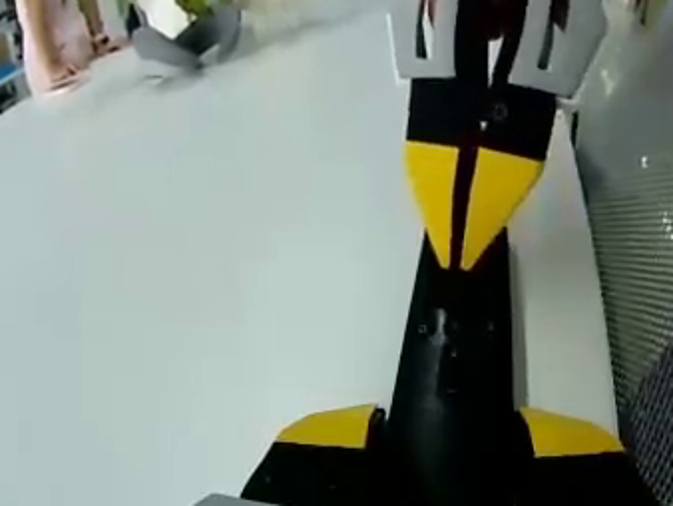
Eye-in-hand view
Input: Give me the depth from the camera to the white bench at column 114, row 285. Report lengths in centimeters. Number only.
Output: 21.1
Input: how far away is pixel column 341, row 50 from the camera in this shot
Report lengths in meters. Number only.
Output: 0.498
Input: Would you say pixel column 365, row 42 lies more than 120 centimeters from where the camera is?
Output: no
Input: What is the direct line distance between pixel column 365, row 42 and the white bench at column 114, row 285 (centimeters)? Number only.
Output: 45.5
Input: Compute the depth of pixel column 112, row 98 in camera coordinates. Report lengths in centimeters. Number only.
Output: 52.0
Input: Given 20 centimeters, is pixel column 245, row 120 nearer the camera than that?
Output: no
